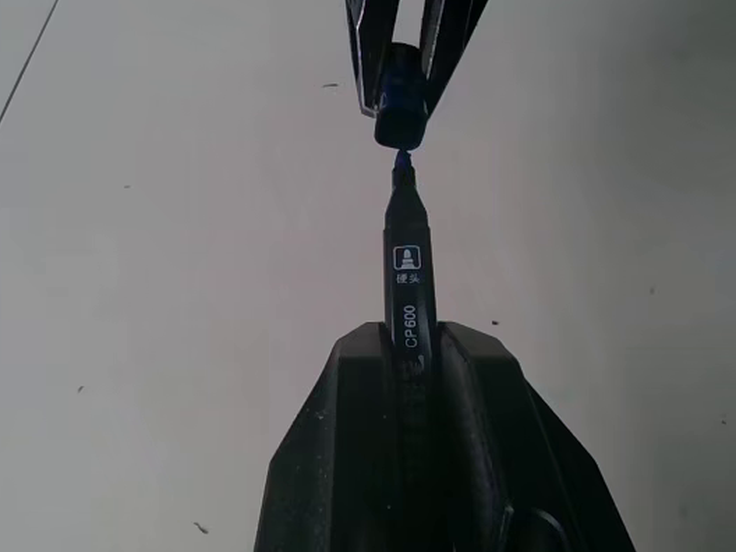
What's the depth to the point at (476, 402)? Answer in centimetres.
6.8 cm
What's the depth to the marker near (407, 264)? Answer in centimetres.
10.2 cm
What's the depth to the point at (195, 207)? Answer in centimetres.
20.9 cm
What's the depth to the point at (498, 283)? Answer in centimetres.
17.9 cm
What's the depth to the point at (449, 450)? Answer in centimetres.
7.5 cm
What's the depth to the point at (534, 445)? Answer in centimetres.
6.4 cm
